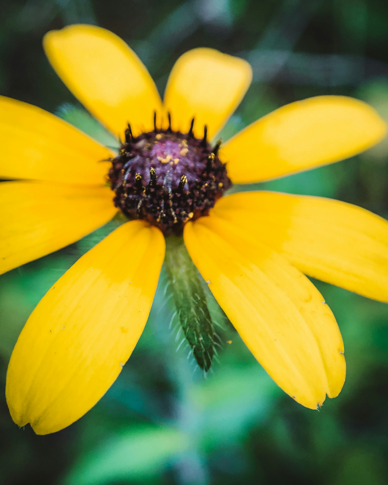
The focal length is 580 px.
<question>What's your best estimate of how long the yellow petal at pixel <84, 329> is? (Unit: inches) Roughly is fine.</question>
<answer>~1 in</answer>
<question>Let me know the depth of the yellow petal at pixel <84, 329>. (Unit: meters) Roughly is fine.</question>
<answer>~0.07 m</answer>
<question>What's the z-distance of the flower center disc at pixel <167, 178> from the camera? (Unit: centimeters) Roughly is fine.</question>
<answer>~8 cm</answer>
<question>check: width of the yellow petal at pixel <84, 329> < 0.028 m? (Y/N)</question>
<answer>Y</answer>
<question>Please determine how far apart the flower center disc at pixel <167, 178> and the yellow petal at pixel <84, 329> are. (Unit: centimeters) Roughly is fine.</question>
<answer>~2 cm</answer>
